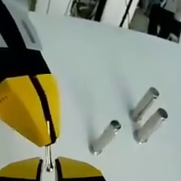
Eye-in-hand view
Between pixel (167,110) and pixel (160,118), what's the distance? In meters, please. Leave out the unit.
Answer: 0.140
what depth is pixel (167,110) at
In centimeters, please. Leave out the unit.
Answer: 36.4
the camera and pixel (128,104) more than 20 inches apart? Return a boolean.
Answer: false
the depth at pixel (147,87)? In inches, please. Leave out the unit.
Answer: 15.6
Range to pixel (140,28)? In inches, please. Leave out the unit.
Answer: 110.6
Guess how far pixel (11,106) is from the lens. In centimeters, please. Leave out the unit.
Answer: 10.2
